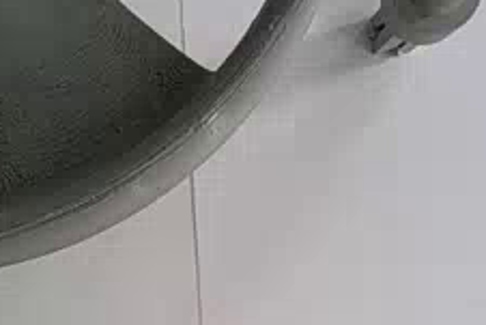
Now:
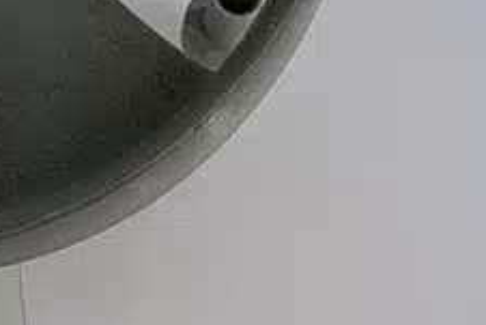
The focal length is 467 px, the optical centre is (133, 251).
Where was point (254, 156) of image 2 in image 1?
[433, 128]
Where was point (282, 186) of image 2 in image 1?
[461, 160]
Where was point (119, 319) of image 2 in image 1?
[289, 286]
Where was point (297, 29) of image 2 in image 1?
moved
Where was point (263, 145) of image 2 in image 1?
[443, 118]
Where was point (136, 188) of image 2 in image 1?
moved
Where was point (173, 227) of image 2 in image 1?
[346, 198]
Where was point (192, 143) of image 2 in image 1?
moved
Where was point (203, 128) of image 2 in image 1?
moved
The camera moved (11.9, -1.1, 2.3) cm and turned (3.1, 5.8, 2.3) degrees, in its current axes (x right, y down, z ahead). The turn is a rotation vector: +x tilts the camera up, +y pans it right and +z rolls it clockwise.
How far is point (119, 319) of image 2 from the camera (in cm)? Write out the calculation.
Match in image 1: (289, 286)
Lens distortion: small
Corrected for the turn = (289, 286) rotated by (-3.1, -5.8, -2.3) degrees = (240, 305)
Shift in x = 240 - 119 = 121 px
Pixels from centre = 240 - 133 = 107 px
Depth = (focal length × move right - pixels from centre × move ahead) / shift = (467 × 11.9 - 107 × 2.3) / 121 = (5557.3 - 246.1) / 121 = 5311.2 / 121 = 43.9 cm
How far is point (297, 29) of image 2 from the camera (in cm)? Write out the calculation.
Match in image 1: it moved, so can't triangulate
Estimated depth ≈ 12.7 cm
